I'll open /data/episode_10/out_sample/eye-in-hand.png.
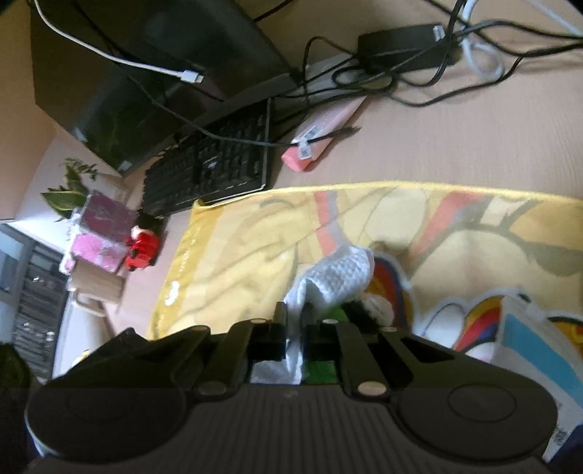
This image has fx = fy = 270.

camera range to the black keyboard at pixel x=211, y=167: 38.1 centimetres.
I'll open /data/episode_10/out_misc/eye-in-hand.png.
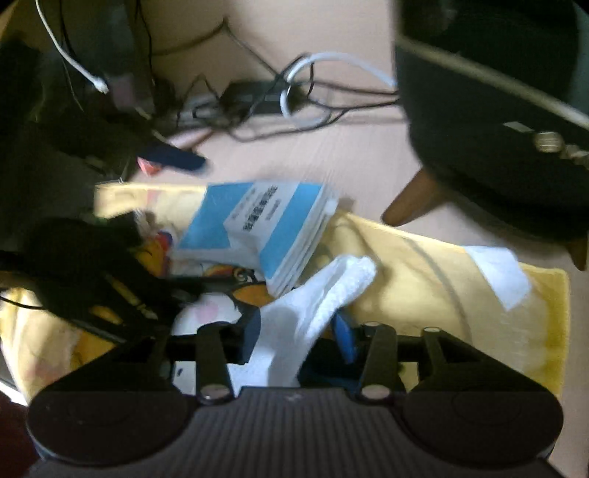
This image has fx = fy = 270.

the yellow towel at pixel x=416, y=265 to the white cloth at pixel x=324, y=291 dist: 8.6 centimetres.
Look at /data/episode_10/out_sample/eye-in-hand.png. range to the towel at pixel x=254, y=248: 28.9 centimetres.
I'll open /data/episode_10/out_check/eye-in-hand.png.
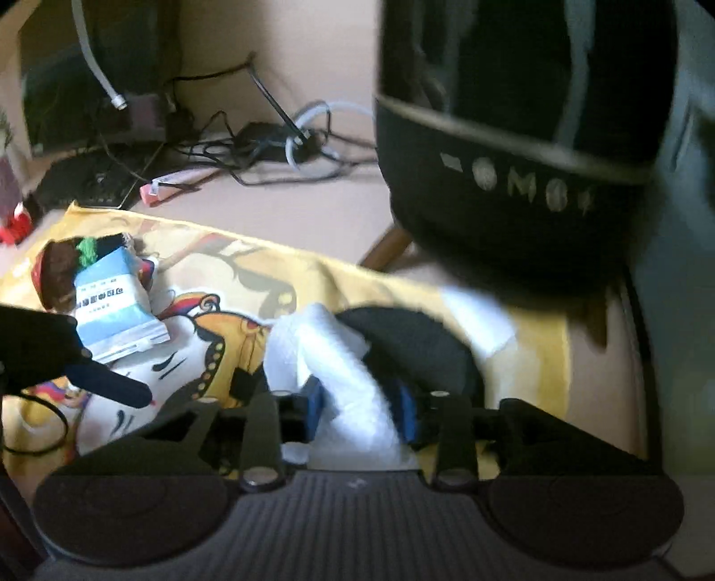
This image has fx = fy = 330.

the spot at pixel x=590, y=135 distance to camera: 11.3 centimetres.
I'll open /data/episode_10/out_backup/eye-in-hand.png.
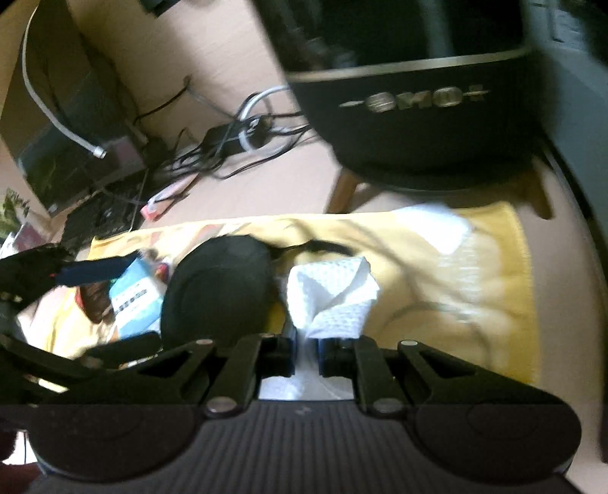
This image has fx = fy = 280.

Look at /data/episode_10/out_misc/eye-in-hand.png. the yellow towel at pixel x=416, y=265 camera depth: 19.0 centimetres.
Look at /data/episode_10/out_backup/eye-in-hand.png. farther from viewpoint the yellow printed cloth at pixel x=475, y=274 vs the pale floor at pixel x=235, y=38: The pale floor.
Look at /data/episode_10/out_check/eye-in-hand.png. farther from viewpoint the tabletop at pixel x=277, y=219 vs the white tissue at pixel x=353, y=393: The tabletop.
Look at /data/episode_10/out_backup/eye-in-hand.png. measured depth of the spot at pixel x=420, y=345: 8.8 centimetres.
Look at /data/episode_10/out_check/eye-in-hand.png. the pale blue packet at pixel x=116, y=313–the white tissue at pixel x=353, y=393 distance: 19.6 centimetres.
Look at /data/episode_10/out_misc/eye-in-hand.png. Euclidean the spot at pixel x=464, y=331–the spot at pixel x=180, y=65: 53.7 centimetres.
